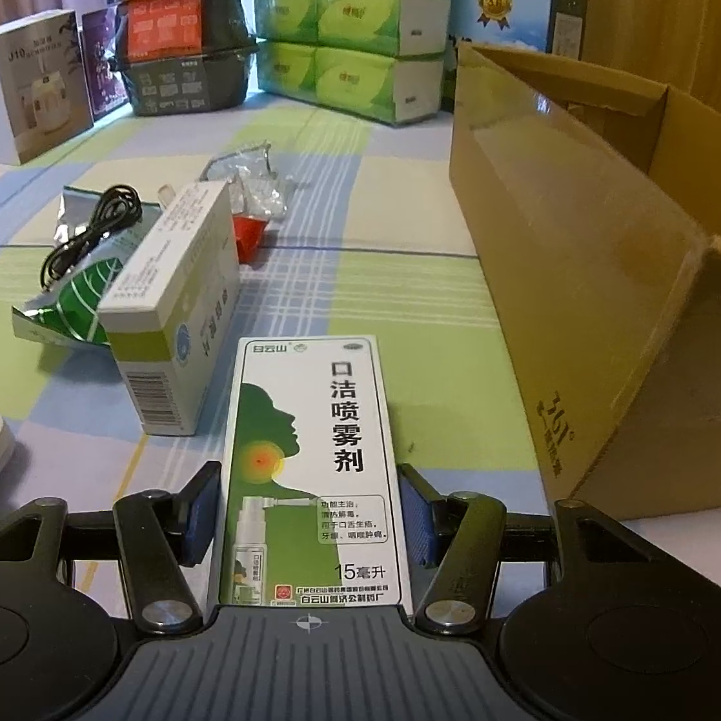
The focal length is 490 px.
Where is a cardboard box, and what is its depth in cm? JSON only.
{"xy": [20, 72], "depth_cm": 43.4}
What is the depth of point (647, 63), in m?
0.51
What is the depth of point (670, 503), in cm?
15.4
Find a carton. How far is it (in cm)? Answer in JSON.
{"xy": [393, 22], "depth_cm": 42.1}
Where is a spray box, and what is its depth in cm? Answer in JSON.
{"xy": [310, 512], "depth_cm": 12.5}
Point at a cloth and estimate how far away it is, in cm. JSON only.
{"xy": [372, 250], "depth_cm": 32.2}
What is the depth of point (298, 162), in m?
0.43
